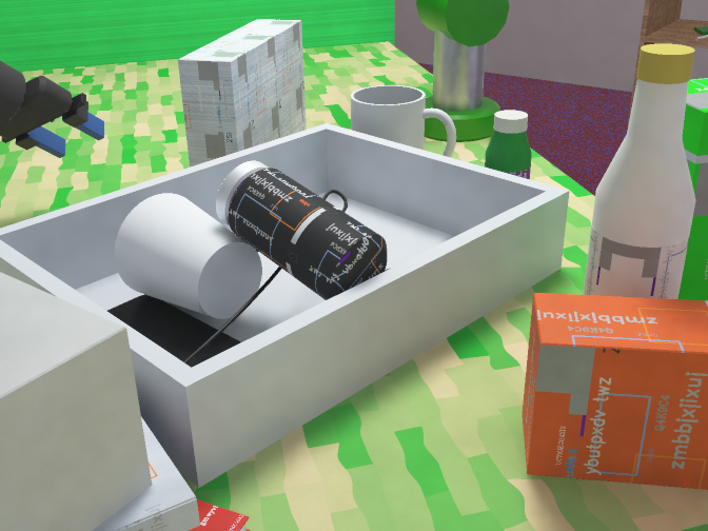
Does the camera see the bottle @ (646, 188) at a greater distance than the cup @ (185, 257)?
nope
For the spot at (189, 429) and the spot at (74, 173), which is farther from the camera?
spot at (74, 173)
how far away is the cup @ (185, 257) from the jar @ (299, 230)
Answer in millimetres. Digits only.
97
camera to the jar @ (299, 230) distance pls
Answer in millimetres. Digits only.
583
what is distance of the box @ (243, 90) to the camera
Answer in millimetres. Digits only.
850
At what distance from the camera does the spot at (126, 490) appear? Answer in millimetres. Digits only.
408
